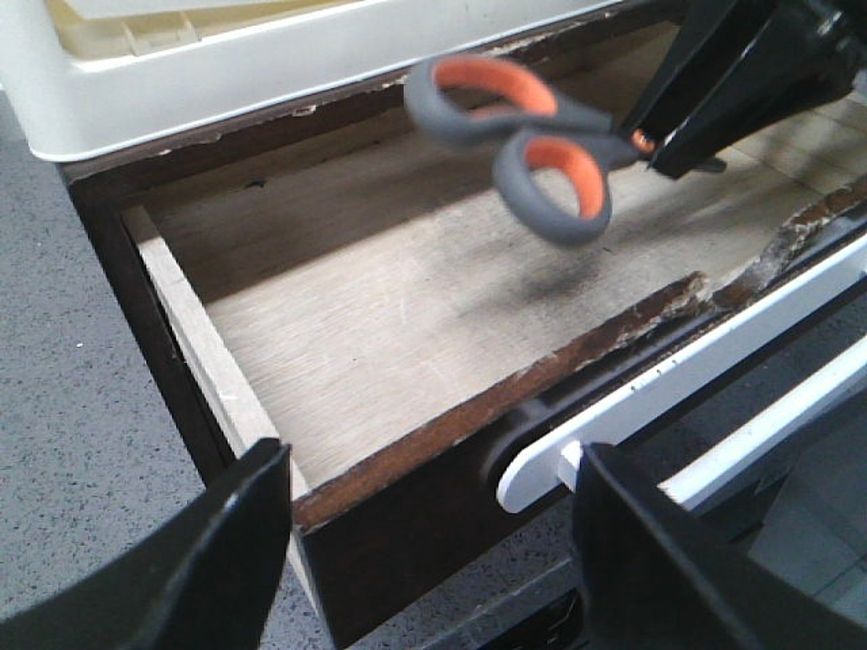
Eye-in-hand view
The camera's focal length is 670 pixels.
what sideways move puts the gripper in line with the smooth white plastic tray at <83, 109>?
=> From here, 10.9 cm to the left.
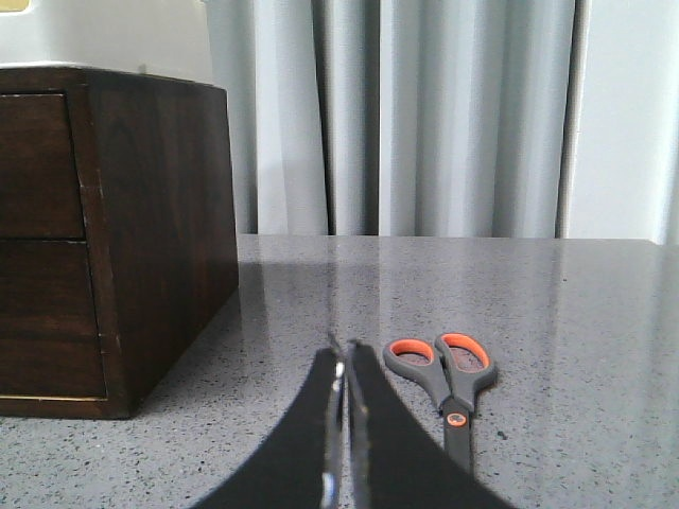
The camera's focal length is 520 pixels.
what sideways move puts the gripper in line with the drawer at <38, 179>?
=> From here, 16.3 cm to the left.
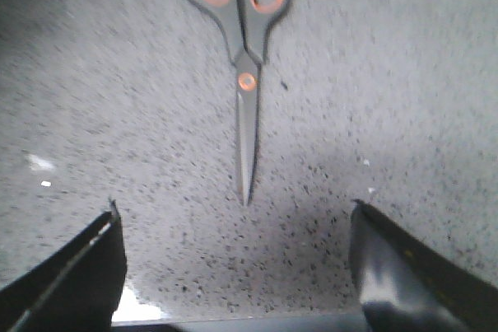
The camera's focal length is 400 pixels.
what sideways move puts the gripper in line with the scissors?
=> From here, 0.7 cm to the right.
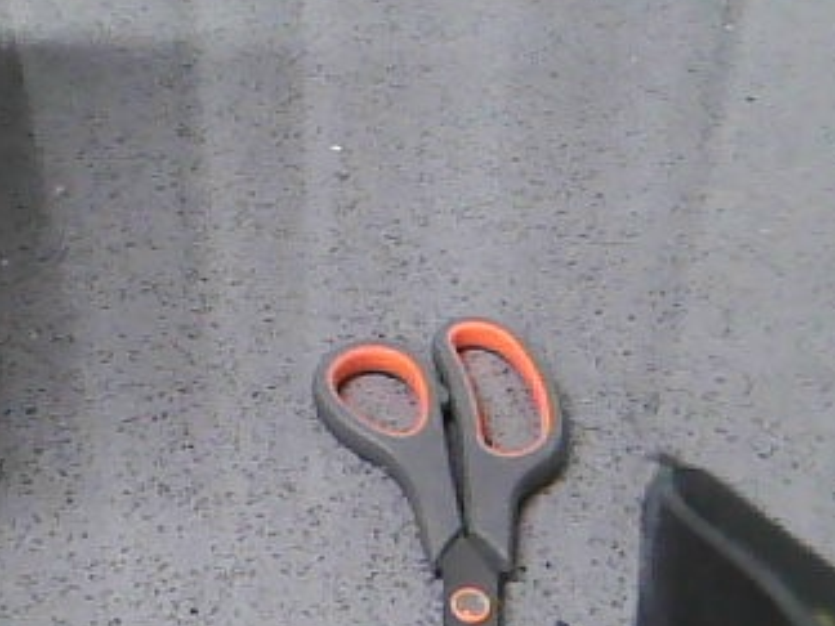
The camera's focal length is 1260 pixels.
what sideways move puts the gripper in line with the scissors?
=> From here, 5.6 cm to the right.
